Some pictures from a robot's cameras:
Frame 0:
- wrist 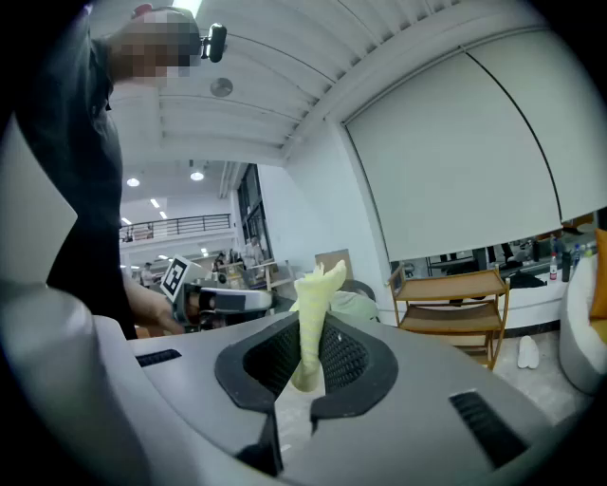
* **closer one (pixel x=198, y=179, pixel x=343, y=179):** pixel x=343, y=179
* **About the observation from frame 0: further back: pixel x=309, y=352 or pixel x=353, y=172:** pixel x=353, y=172
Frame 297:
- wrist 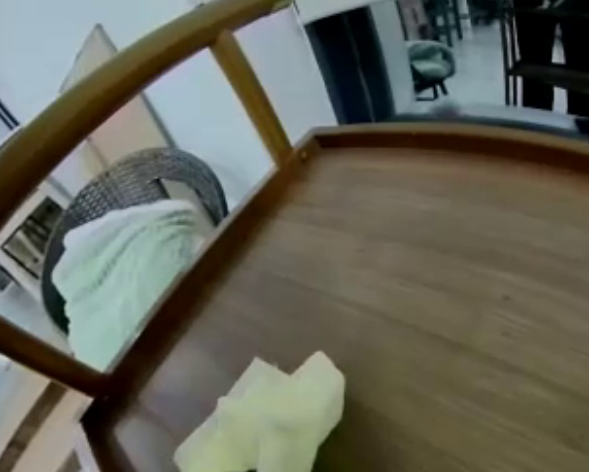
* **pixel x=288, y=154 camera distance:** 0.25 m
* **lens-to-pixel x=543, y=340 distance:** 0.09 m
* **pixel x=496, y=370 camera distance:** 0.09 m
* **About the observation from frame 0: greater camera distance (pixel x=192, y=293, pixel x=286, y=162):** pixel x=286, y=162
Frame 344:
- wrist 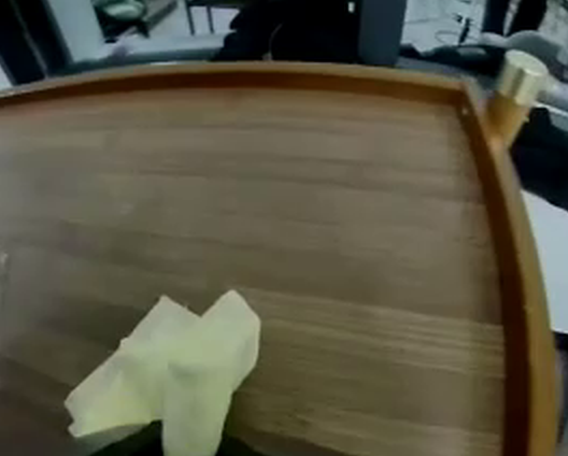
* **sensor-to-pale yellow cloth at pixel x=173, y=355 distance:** 0.12 m
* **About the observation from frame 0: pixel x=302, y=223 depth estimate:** 2.22 m
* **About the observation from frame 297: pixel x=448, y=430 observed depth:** 0.08 m
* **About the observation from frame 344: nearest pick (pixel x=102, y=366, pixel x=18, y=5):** pixel x=102, y=366
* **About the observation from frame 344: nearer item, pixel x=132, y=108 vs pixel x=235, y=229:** pixel x=235, y=229
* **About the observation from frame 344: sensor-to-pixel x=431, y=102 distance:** 0.21 m
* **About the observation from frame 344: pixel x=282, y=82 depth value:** 0.22 m
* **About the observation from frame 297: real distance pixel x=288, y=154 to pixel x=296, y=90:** 0.47 m
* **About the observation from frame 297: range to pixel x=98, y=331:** 0.50 m
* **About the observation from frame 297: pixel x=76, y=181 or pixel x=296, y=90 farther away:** pixel x=76, y=181
